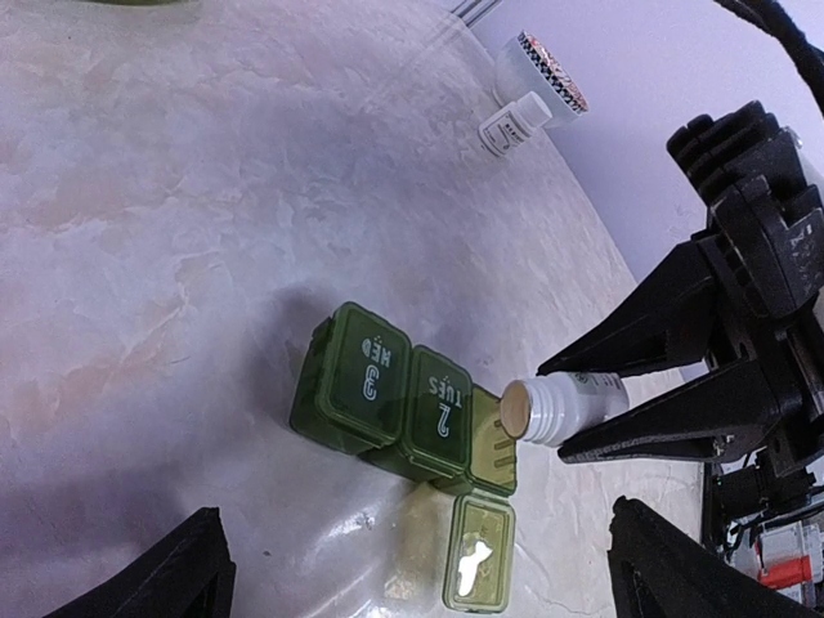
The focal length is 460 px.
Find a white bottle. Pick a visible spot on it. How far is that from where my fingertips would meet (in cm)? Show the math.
Where the fingertips would meet: pixel (419, 534), depth ~ 9.4 cm
White bottle: pixel (545, 408), depth ~ 15.0 cm
Forward = object depth - fingertip depth = 15.0 - 9.4 = 5.6 cm
Right of the fingertips ~ 4.4 cm
Down from the fingertips ~ -1.7 cm
Straight-line distance = sqrt(forward**2 + right**2 + down**2) = sqrt(5.6**2 + 4.4**2 + (-1.7)**2) = 7.3 cm
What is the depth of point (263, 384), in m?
0.13
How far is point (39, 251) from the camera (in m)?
0.10
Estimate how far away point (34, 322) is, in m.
0.09
